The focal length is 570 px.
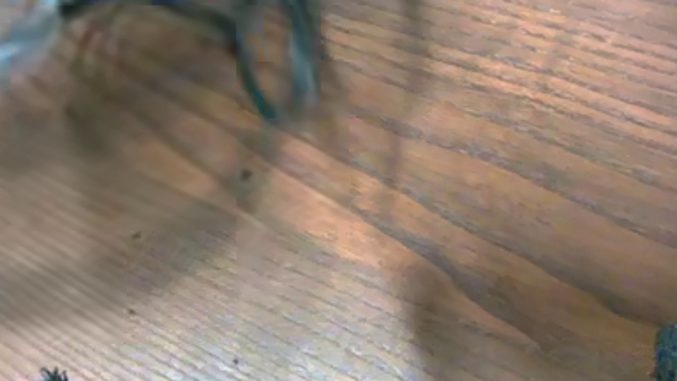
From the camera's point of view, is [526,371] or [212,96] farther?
[212,96]

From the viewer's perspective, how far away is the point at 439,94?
0.689 feet

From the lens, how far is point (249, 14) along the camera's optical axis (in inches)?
9.57

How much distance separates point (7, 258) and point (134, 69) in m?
0.094

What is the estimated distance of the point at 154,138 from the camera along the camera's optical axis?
0.767 ft

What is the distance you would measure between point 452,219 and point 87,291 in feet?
0.459

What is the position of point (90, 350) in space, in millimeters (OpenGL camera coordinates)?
(-91, -59, -210)

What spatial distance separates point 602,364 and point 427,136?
0.093m

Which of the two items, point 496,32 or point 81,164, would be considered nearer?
point 496,32

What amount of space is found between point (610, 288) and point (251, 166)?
5.17 inches

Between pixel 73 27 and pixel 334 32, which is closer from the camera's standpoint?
pixel 334 32

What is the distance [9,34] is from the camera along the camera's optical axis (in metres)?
0.274

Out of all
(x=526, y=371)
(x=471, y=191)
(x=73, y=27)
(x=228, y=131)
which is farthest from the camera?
(x=73, y=27)

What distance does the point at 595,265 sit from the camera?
178 mm

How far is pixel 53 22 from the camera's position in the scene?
0.883ft

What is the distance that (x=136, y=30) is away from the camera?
10.04 inches

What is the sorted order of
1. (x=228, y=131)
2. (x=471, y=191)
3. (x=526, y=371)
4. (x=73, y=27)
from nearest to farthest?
(x=526, y=371), (x=471, y=191), (x=228, y=131), (x=73, y=27)

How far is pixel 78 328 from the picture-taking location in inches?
8.42

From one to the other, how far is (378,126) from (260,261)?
0.215 ft

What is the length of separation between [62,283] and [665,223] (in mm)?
216

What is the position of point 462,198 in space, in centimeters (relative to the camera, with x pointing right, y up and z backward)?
(4.3, -0.3, -19.5)

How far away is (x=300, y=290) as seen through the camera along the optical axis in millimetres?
198

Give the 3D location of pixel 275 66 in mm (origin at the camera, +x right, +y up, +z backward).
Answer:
(-25, 50, -231)
